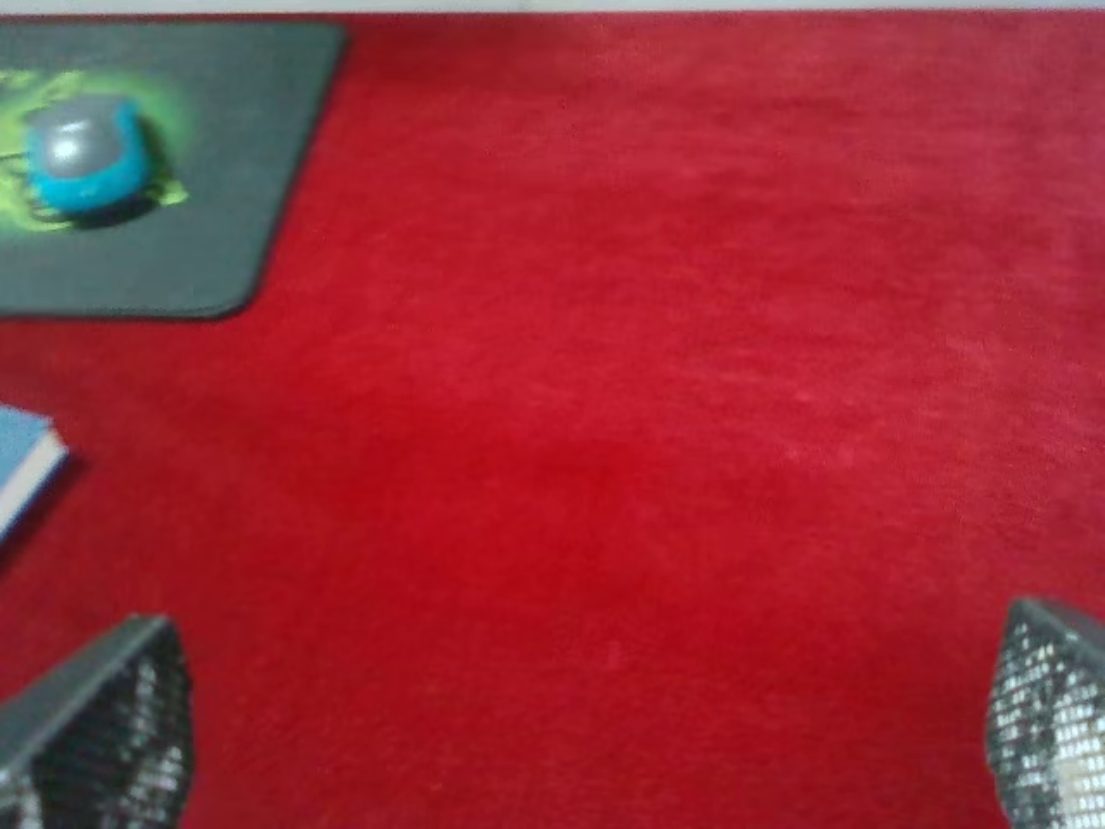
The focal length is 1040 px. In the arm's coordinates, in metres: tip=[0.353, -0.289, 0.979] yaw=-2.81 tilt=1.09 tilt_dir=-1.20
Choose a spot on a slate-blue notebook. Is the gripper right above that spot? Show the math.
Slate-blue notebook: pixel (31, 449)
Spot straight below the gripper: below the image
Error right in the image ≈ -0.237 m
Error up in the image ≈ 0.222 m
Image right, in the arm's axes = (cos(yaw), sin(yaw)) = (cos(-2.81), sin(-2.81)) = (-0.946, -0.326)
Image up, in the arm's axes = (-sin(yaw), cos(yaw)) = (0.326, -0.946)
Move = error right × image right + error up × image up = -0.237 × (-0.946, -0.326) + 0.222 × (0.326, -0.946) = (0.297, -0.133) m
Goal = tip + move = (0.353, -0.289) + (0.297, -0.133) = (0.650, -0.422) m
Distance to move = √(0.297² + (-0.133)²) = 0.325 m
Lined up (within 0.02 m)? 0.325 ≥ 0.02, so no
